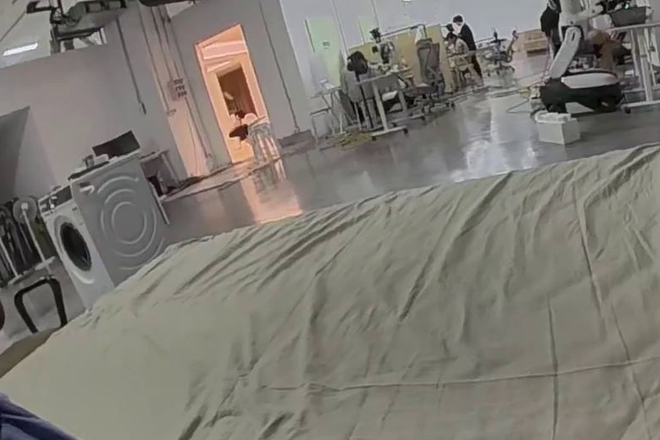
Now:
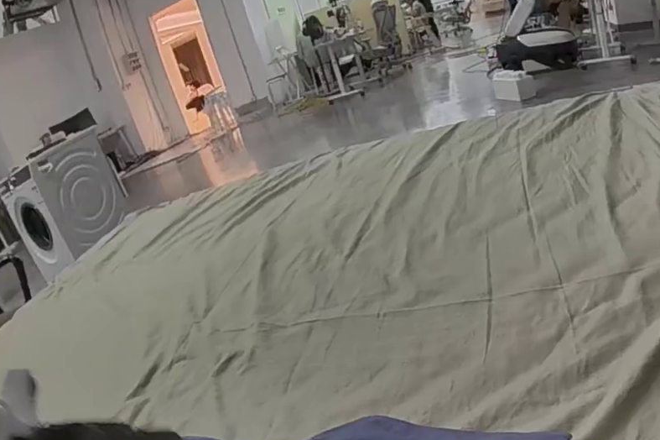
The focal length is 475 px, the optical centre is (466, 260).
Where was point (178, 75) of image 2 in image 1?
[222, 104]
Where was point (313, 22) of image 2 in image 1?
[357, 57]
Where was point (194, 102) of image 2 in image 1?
[238, 131]
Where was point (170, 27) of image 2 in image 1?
[216, 55]
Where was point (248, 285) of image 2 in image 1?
[297, 338]
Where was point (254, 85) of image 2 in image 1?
[297, 117]
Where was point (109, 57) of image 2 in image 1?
[154, 82]
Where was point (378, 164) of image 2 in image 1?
[430, 213]
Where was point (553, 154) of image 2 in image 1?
[612, 212]
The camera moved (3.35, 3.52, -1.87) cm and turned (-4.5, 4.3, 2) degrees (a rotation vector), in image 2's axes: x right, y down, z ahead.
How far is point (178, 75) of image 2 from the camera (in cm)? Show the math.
In image 1: (222, 104)
Lens distortion: too large to triangulate
Depth ≈ 649.4 cm
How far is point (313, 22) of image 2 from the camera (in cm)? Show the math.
In image 1: (357, 57)
Lens distortion: too large to triangulate
Depth ≈ 569.9 cm
